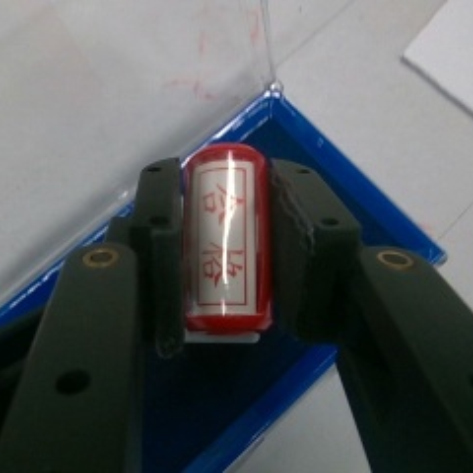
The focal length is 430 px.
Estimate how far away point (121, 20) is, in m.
0.179
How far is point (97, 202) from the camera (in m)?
0.161
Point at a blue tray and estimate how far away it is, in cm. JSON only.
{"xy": [369, 211], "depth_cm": 14.5}
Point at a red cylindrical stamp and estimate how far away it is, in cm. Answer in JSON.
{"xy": [225, 241], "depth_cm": 10.3}
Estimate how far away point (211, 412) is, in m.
0.130
